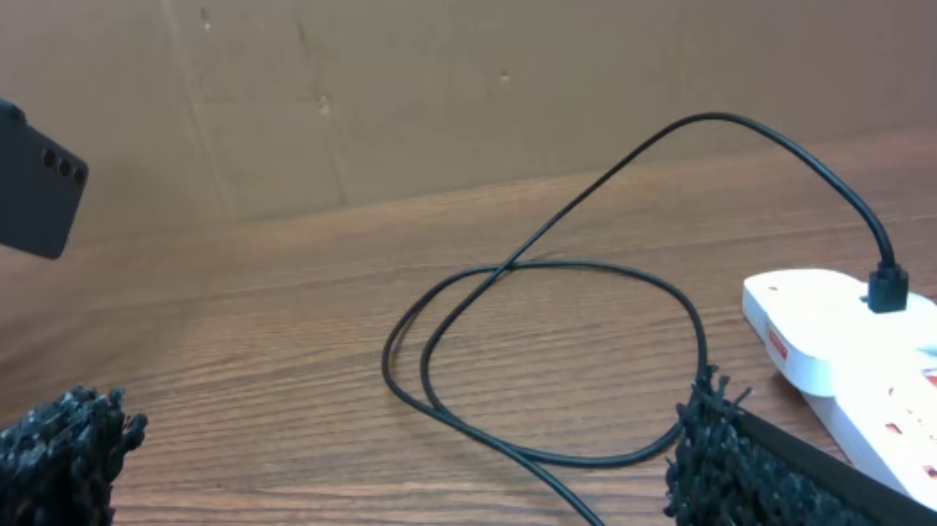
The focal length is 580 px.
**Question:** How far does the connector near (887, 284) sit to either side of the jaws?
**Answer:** 22.2 centimetres to the right

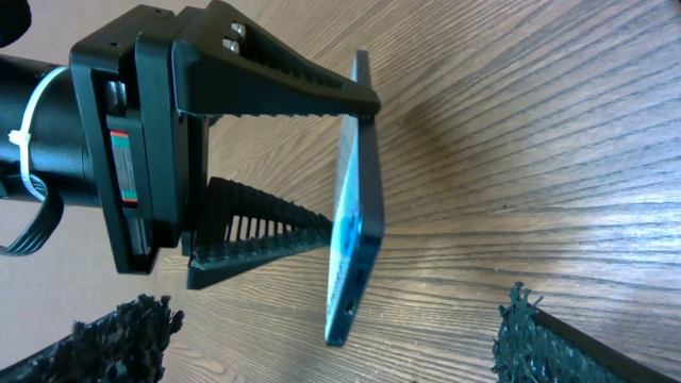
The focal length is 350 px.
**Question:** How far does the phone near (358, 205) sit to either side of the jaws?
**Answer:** 0.6 centimetres to the right

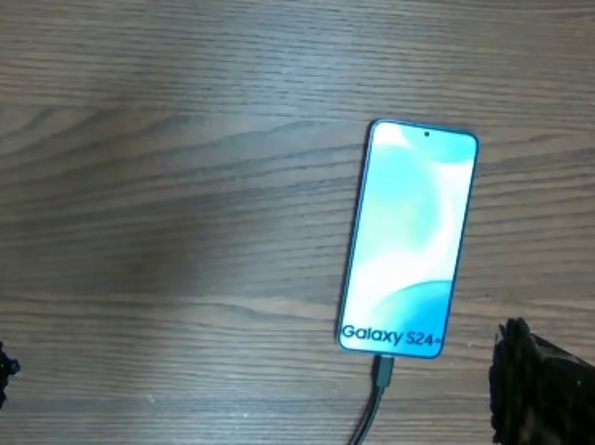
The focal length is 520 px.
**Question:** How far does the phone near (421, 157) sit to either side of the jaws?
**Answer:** 11.0 centimetres to the right

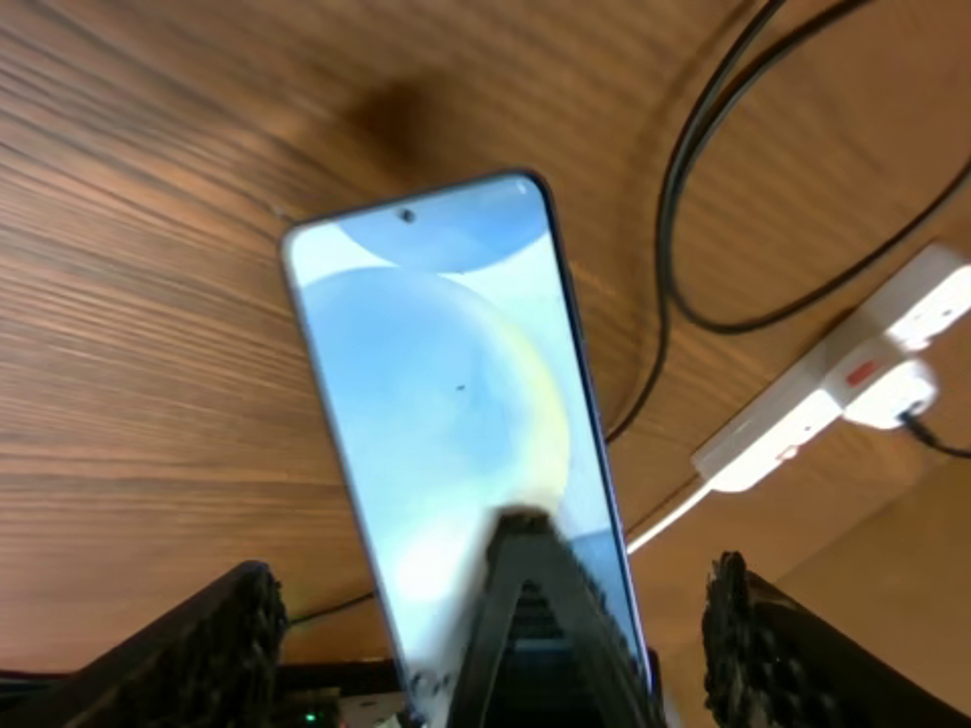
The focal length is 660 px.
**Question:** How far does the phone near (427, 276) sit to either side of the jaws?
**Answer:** 1.9 centimetres to the left

